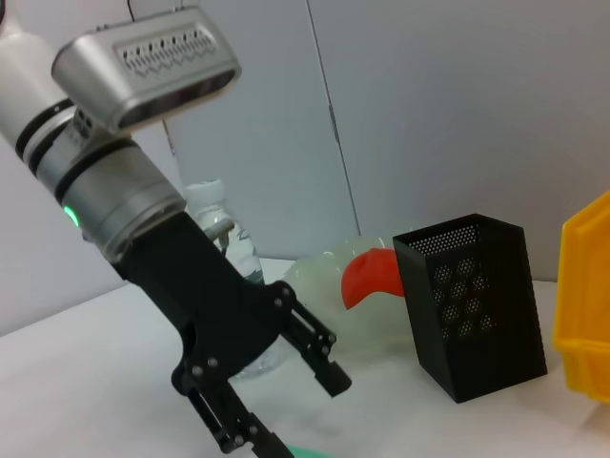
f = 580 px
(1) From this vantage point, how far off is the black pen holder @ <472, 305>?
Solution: Estimated at 39.3 cm.
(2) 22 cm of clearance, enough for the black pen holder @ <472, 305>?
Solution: yes
